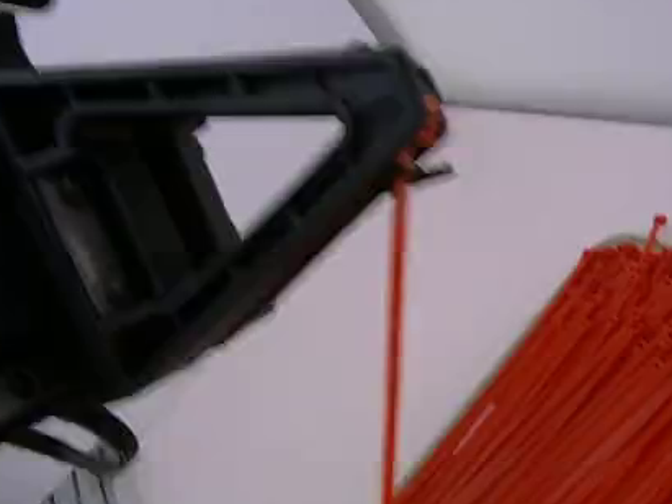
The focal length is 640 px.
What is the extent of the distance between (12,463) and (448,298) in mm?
562

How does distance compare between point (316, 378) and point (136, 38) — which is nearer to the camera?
point (316, 378)

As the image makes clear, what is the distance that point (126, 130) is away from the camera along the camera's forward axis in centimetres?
13.8

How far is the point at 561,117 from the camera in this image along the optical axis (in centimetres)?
70.4

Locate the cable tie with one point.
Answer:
(393, 405)

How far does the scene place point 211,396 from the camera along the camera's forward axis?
2.566ft

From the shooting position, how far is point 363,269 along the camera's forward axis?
75.0 centimetres

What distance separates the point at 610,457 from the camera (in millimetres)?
391

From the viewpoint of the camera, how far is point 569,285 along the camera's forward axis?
511 millimetres

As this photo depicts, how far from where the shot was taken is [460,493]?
1.482 ft

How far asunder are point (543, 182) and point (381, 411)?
0.283 m

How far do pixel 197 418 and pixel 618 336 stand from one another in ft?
1.684

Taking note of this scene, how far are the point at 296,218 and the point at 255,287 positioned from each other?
0.016 metres

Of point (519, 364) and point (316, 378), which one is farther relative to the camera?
point (316, 378)

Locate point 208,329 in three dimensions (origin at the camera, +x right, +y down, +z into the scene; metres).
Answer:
(-0.024, 0.015, 0.125)

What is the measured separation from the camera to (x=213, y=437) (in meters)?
0.720

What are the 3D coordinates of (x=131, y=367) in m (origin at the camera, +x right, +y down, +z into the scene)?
(-0.040, 0.023, 0.128)
